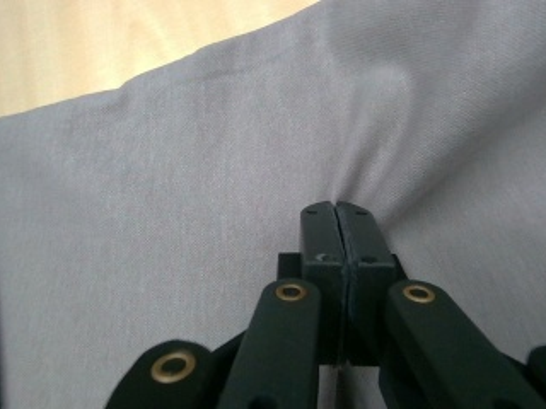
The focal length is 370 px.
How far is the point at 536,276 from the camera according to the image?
100 mm

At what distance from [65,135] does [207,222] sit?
0.07 m

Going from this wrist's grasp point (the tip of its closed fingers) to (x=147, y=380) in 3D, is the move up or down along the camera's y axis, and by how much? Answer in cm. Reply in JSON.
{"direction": "down", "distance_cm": 2.0}

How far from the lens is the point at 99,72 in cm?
15.1

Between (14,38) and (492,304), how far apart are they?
0.687 feet

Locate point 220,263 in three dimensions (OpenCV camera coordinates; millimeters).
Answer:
(-17, 20, 127)

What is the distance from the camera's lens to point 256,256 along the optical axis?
12.6 cm

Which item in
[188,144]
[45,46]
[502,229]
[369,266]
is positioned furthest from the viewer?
[45,46]

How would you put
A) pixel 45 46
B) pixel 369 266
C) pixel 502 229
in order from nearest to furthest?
1. pixel 369 266
2. pixel 502 229
3. pixel 45 46

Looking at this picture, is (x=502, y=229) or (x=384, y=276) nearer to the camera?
(x=384, y=276)

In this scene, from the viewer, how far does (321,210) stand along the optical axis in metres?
0.11

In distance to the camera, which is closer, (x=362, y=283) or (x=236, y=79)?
(x=362, y=283)

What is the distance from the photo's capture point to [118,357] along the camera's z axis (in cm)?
12.2

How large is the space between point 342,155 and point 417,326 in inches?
3.01

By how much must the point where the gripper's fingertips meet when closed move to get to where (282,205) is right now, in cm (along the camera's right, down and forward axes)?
(-1.3, -0.6, 1.8)

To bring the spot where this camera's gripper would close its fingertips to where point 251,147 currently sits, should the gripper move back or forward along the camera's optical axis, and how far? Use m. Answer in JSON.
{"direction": "forward", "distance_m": 0.023}

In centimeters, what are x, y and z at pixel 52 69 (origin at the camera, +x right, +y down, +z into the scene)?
(-8.9, -5.5, 15.6)

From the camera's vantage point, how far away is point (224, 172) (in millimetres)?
135

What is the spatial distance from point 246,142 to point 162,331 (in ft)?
0.23

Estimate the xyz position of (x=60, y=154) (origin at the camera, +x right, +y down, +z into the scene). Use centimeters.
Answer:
(-7.9, -1.9, 14.4)

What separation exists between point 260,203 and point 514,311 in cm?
8.4

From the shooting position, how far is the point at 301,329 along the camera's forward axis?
0.06m

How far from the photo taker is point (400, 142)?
4.77 inches

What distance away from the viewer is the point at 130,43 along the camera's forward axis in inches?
6.00

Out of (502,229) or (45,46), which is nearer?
(502,229)

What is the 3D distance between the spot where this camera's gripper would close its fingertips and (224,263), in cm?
3.8

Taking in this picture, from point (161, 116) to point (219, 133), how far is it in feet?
0.07
